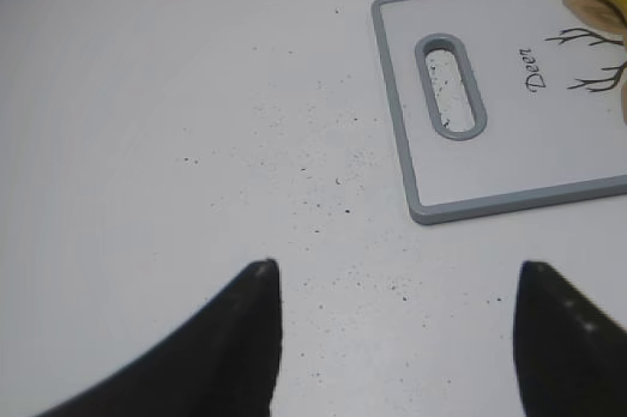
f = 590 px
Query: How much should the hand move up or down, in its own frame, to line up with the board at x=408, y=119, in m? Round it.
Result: You'd move 0.05 meters down.
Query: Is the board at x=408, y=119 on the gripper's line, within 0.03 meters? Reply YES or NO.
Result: NO
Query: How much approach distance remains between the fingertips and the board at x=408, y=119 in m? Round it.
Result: The board at x=408, y=119 is 0.30 meters ahead.
